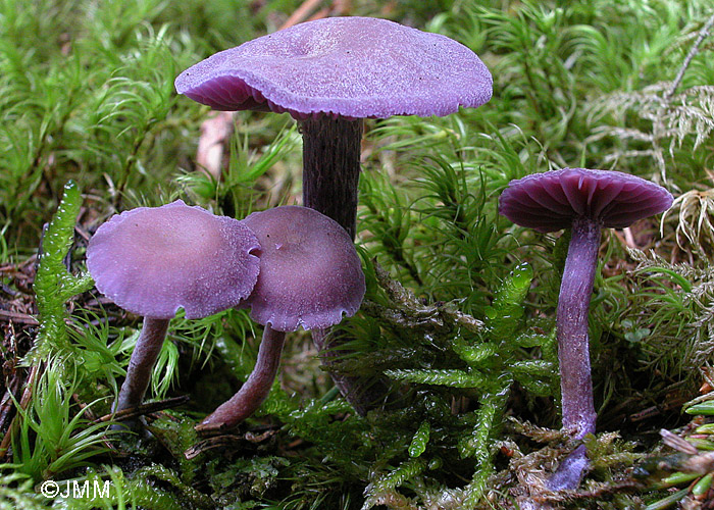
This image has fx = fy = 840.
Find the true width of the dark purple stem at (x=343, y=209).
0.008 m.
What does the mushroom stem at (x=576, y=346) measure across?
0.004 m.
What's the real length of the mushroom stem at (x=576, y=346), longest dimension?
0.036 m.
